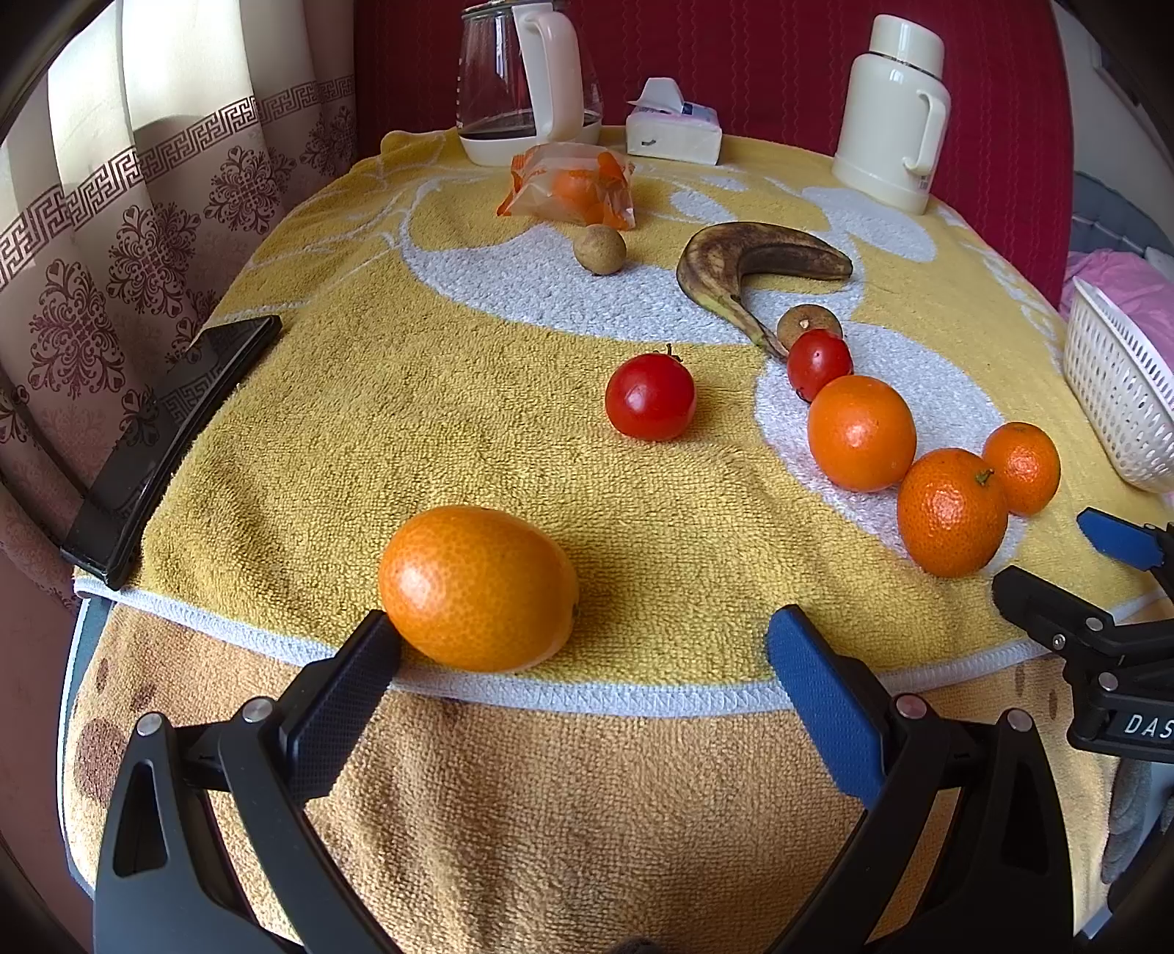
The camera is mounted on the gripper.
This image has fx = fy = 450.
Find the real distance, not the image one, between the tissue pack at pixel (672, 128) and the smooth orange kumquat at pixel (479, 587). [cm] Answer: Approx. 44.6 centimetres
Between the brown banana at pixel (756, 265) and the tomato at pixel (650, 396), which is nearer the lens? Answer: The tomato
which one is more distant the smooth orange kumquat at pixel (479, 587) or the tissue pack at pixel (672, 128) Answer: The tissue pack
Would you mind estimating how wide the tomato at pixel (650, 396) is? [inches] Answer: Approx. 1.1 inches
